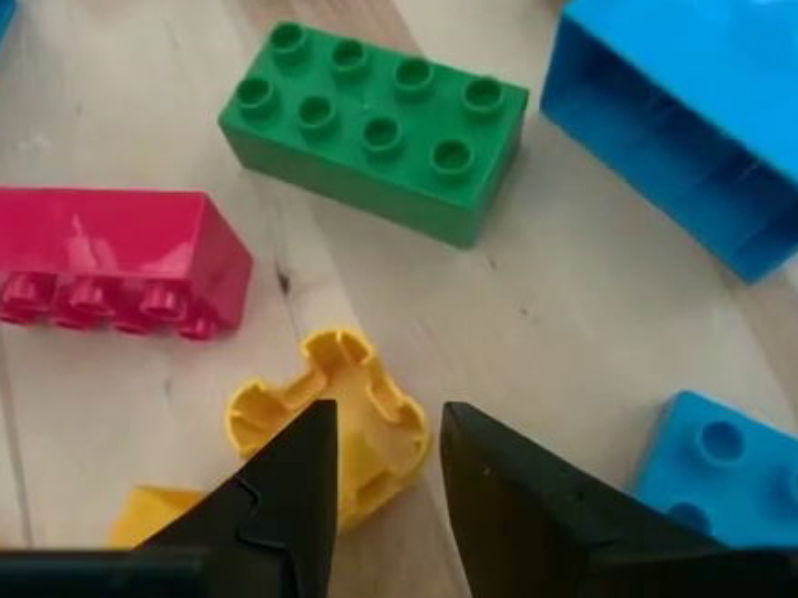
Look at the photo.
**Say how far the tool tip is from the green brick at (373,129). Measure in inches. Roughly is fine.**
Roughly 3 inches.

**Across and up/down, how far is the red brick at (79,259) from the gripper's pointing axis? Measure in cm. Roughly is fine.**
You'd move 6 centimeters to the left and 3 centimeters up.

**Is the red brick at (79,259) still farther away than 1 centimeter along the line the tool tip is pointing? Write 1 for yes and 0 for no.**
1

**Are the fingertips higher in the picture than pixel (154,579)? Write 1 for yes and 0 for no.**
1.

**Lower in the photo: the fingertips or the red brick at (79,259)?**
The fingertips are lower in the photo.

